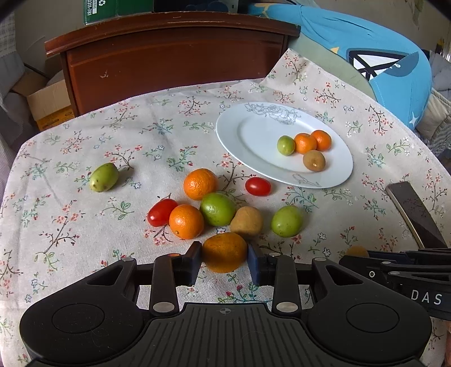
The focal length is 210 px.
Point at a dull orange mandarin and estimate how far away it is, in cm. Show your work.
Position in the image: (224, 251)
Edges: (225, 232), (225, 273)
Apparent size = 273 - 232 = 41 px
Physical size ≈ 2.9 cm
Distance from the camera = focal length * physical size / apparent size = 210 * 2.9 / 41 = 14.9 cm
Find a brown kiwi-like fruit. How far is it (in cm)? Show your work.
Position in the image: (246, 221)
Edges: (234, 215), (262, 229)
Apparent size = sqrt((262 - 234)^2 + (229 - 215)^2) = 31 px
Physical size ≈ 2.6 cm
Distance from the camera = focal length * physical size / apparent size = 210 * 2.6 / 31 = 17.6 cm
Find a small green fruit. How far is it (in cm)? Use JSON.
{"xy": [285, 144], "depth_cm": 25.1}
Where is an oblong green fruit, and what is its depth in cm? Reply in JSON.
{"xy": [104, 177], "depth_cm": 19.0}
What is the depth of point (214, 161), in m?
0.249
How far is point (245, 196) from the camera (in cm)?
21.8
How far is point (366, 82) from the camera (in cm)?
26.0
